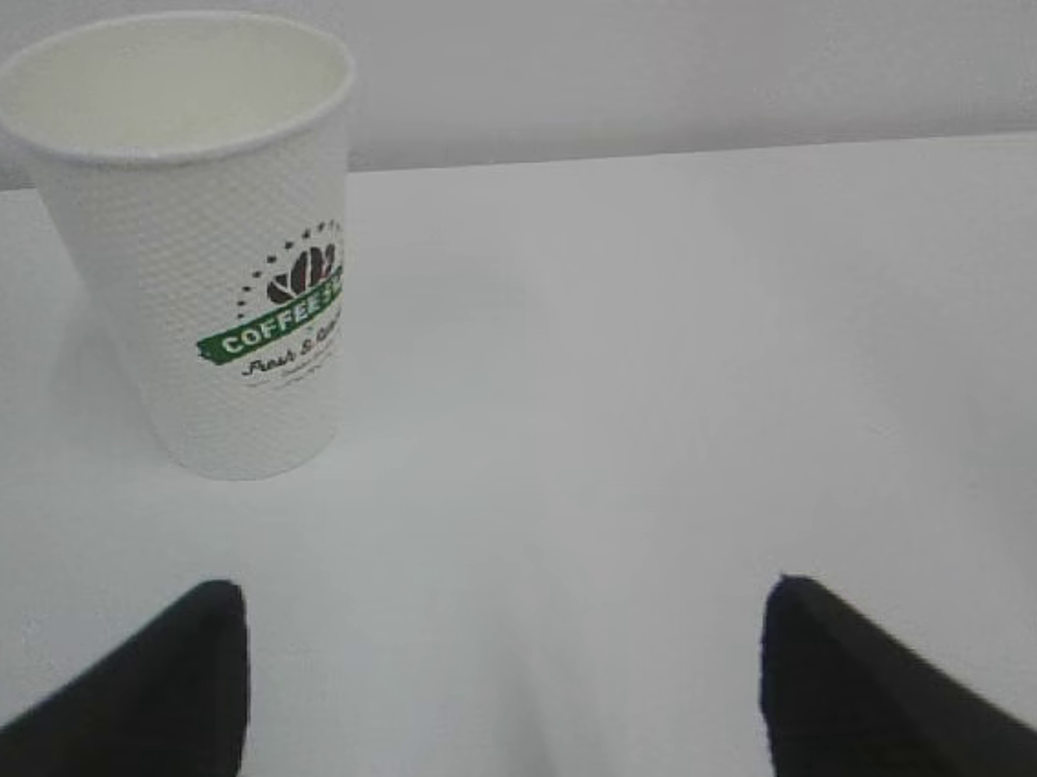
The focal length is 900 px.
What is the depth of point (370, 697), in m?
0.224
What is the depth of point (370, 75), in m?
0.423
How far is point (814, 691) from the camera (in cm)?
9.8
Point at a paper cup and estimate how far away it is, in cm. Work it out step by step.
Pixel: (231, 205)
Edge pixels: (90, 293), (344, 163)
Size in the image = √((344 − 90)² + (293 − 163)²) = 285 px
Real size ≈ 7.1 cm
Distance = focal length × real size ÷ size in the image = 900 × 7.1 ÷ 285 = 22.4 cm
